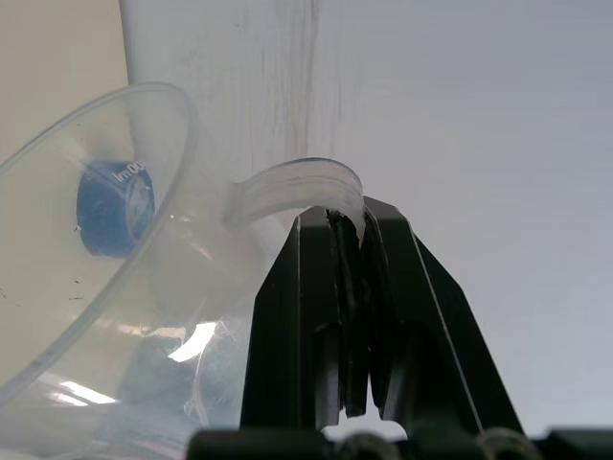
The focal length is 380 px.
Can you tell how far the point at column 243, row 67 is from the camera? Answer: 54.1 centimeters
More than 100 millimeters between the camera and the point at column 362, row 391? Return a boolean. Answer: False
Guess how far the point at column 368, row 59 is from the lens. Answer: 54.4 centimeters
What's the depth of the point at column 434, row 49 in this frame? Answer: 52.5 centimeters
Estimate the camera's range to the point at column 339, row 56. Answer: 54.2 centimeters
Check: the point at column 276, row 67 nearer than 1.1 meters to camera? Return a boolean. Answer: True
